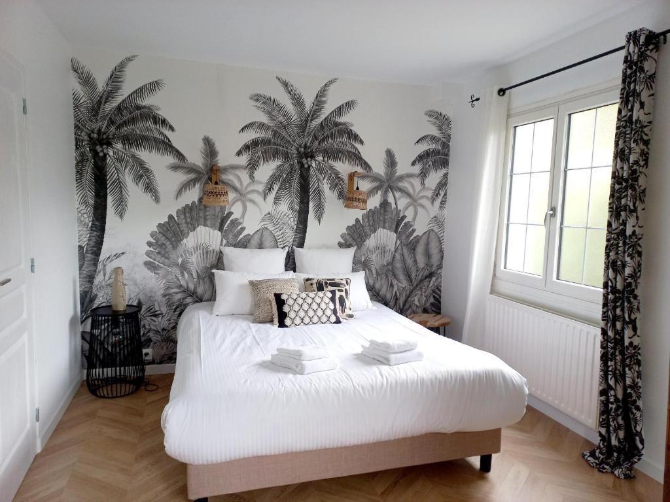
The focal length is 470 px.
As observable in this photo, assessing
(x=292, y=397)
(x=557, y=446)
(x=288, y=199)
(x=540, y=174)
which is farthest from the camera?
(x=288, y=199)

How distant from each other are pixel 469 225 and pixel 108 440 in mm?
3281

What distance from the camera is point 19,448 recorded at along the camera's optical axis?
2.42 metres

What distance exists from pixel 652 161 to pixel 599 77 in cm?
69

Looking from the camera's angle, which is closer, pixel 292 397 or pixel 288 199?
pixel 292 397

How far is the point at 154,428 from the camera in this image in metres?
3.04

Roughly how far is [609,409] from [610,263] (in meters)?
0.84

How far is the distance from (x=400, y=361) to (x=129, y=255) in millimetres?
2498

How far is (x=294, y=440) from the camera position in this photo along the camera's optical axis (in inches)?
85.8

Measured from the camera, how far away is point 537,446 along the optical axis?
9.67 ft

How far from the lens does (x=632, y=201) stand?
2592mm

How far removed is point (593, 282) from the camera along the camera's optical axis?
3.08 meters

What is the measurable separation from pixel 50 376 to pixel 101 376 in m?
0.86

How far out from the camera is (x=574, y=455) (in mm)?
2848

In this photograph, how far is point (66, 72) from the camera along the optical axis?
137 inches

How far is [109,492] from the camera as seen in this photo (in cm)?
235

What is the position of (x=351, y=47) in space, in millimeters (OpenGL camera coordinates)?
(119, 1516, -3461)

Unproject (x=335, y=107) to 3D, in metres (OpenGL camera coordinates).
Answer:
(0.00, 1.31, -4.25)

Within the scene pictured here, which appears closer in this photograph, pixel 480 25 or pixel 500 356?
pixel 480 25

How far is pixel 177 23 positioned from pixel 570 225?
9.90 ft

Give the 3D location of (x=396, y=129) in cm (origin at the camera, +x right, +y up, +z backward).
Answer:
(58, 116, -443)

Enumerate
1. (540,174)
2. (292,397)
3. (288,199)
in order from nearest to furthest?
(292,397), (540,174), (288,199)
